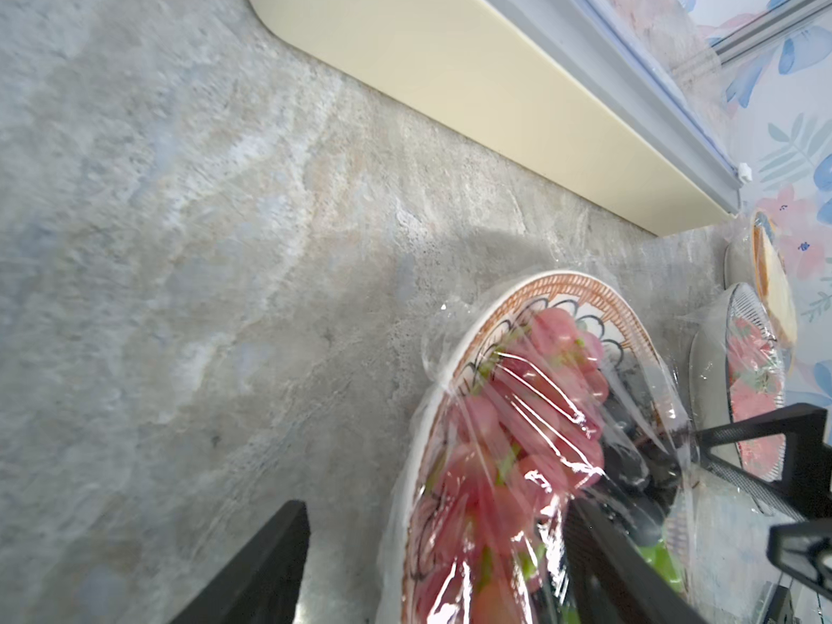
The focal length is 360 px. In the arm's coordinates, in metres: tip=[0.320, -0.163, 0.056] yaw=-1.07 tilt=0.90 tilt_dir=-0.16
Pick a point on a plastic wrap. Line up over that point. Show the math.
Plastic wrap: pixel (551, 416)
Where the gripper would land: (366, 479)
Offset right in the picture ≈ 0.054 m
Offset up in the picture ≈ 0.019 m
Picture right, in the arm's axes = (cos(yaw), sin(yaw)) = (cos(-1.07), sin(-1.07)) = (0.480, -0.877)
Picture up, in the arm's axes = (-sin(yaw), cos(yaw)) = (0.877, 0.480)
Move = offset right * picture right + offset up * picture up = 0.054 * (0.480, -0.877) + 0.019 * (0.877, 0.480) = (0.043, -0.038) m
Goal = tip + move = (0.320, -0.163) + (0.043, -0.038) = (0.363, -0.201) m
Length of the move = sqrt(0.043^2 + (-0.038)^2) = 0.057 m
Lined up before moving (within 0.02 m)? 0.057 >= 0.02, so no
